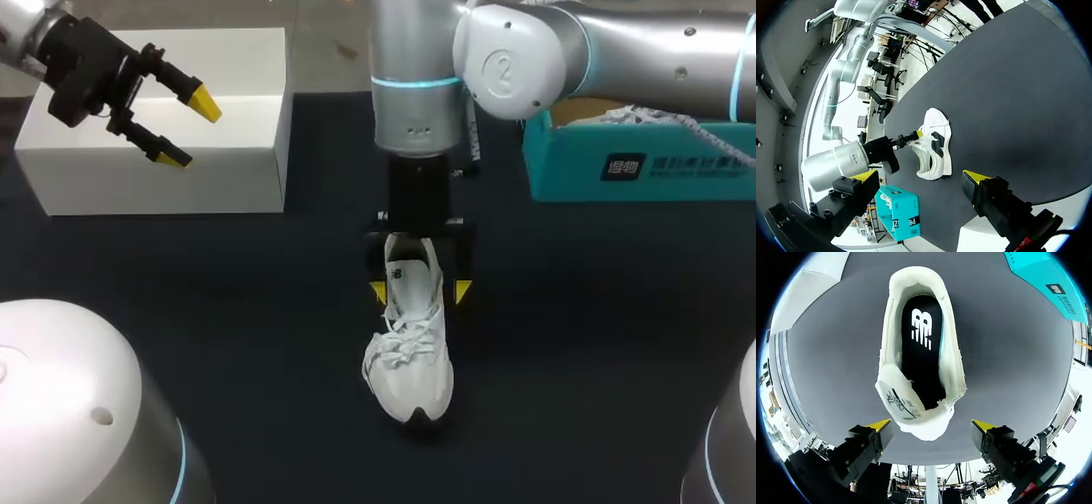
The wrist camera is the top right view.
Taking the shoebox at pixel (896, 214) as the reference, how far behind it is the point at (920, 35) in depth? 27.3 cm
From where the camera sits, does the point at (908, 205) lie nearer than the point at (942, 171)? no
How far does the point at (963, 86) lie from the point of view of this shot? 41.7 cm
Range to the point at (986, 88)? 33.2 cm
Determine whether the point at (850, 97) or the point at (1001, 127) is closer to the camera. the point at (1001, 127)
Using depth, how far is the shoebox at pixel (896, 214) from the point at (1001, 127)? 59.2 cm
